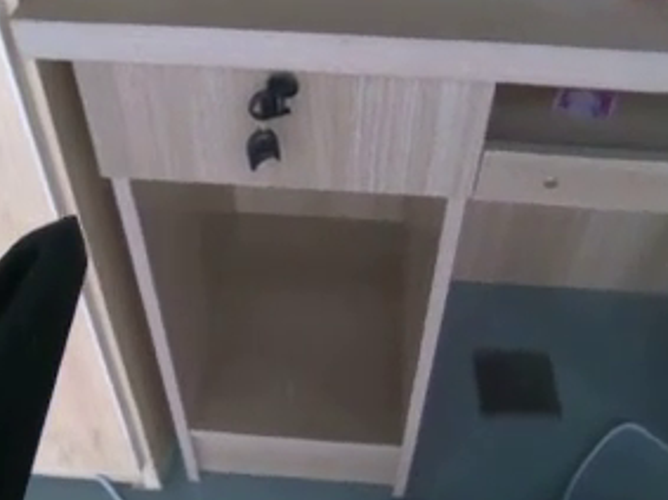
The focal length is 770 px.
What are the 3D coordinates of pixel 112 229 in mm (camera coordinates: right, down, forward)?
(-195, -17, 672)

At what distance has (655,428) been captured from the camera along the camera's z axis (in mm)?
1042

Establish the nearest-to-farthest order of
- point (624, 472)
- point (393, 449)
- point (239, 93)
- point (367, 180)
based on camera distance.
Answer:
point (239, 93) → point (367, 180) → point (393, 449) → point (624, 472)

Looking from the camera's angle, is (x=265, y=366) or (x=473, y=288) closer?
(x=265, y=366)

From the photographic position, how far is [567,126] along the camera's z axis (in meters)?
0.580

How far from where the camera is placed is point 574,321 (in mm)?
1142

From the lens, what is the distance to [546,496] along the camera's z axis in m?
0.976

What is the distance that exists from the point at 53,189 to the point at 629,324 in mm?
870

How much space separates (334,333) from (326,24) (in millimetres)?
560

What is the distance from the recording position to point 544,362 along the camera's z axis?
109.8 centimetres

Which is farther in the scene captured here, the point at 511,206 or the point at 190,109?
the point at 511,206

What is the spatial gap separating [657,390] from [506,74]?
29.08 inches

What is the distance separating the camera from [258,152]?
0.530m

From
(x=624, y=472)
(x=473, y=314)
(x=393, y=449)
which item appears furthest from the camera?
(x=473, y=314)

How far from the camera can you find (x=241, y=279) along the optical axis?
1029 millimetres

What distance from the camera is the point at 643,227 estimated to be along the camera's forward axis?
1.109 meters

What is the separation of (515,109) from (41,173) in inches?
13.89

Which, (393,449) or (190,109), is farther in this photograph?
(393,449)

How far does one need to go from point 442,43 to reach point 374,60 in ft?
0.142

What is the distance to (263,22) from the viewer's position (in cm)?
48.8

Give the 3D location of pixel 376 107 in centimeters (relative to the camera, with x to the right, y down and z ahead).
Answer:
(2.8, -9.6, 53.1)

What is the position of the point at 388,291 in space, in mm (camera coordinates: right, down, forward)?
(70, 57, 1035)

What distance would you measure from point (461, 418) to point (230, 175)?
0.594 m
